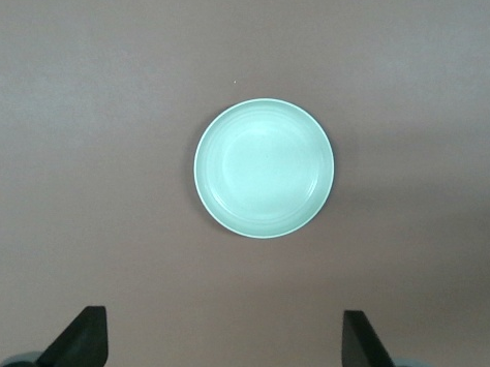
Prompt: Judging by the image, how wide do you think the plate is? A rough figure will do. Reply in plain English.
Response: Something like 181 mm.

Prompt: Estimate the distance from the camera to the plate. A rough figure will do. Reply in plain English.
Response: Maybe 537 mm.

